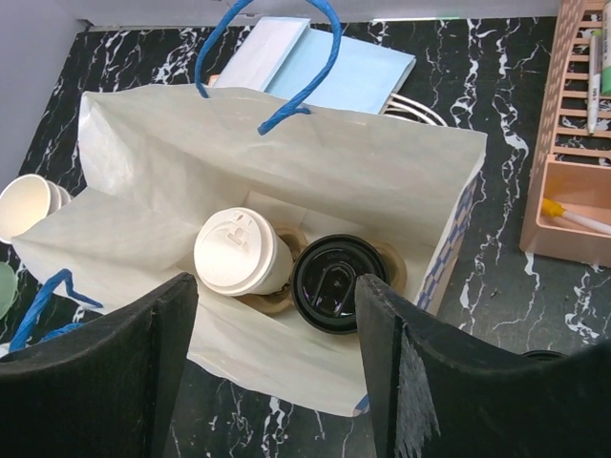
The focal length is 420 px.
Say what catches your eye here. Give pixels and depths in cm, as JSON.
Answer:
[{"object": "white-lidded cup", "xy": [241, 250], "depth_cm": 39.9}, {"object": "bag", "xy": [176, 191], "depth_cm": 38.2}, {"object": "black-lidded cup", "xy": [336, 283], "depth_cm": 36.0}]

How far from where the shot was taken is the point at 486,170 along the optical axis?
0.480 metres

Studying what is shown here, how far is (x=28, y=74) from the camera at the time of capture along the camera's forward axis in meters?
0.746

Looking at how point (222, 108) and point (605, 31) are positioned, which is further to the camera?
point (605, 31)

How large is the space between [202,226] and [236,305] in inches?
3.48

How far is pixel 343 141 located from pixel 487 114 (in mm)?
312

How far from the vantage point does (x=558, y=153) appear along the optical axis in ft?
1.499

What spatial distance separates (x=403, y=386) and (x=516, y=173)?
44.9cm

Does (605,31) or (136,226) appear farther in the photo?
(605,31)

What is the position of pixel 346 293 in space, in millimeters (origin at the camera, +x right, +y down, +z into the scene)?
(34, 55, 355)

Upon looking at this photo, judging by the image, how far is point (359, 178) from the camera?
312 mm

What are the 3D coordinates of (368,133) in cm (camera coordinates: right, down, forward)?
(3.7, -5.7, 24.6)

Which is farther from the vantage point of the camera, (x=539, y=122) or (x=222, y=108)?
(x=539, y=122)

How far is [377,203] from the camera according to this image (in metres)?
0.345

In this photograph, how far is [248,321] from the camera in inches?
15.53

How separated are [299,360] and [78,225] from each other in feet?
0.661

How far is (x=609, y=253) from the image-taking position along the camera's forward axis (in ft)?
1.241

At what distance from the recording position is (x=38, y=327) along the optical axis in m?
0.603
